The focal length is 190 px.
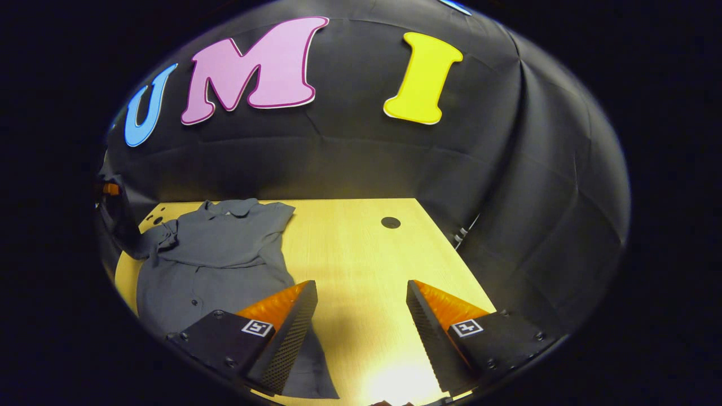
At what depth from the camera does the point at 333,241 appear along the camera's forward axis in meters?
0.390

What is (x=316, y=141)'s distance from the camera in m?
0.385

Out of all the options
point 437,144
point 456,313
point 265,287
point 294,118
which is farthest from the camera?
point 437,144

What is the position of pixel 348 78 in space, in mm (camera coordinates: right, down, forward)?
(-29, -293, 274)

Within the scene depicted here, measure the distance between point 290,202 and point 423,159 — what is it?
0.415 m

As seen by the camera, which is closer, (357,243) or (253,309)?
(253,309)

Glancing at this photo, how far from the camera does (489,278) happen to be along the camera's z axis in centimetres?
47.9

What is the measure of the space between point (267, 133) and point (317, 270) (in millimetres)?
351

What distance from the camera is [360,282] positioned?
0.298 metres

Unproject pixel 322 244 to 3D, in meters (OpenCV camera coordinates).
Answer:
(-0.087, 0.091, 0.377)

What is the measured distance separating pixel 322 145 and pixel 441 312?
417 millimetres

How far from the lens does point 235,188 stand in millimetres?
443

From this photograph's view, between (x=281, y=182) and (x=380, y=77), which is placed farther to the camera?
(x=281, y=182)

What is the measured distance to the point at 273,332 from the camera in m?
0.062

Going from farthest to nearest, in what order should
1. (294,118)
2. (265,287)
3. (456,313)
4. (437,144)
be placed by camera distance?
(437,144), (294,118), (265,287), (456,313)

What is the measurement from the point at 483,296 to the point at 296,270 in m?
0.368

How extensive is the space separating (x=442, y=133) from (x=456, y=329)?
0.477m

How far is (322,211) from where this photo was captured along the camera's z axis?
1.596 ft

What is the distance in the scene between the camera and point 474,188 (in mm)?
532

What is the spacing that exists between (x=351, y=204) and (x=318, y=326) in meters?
0.385

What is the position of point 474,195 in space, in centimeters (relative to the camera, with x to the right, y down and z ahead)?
(39.3, -4.8, 54.8)

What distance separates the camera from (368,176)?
496 mm

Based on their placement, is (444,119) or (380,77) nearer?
(380,77)
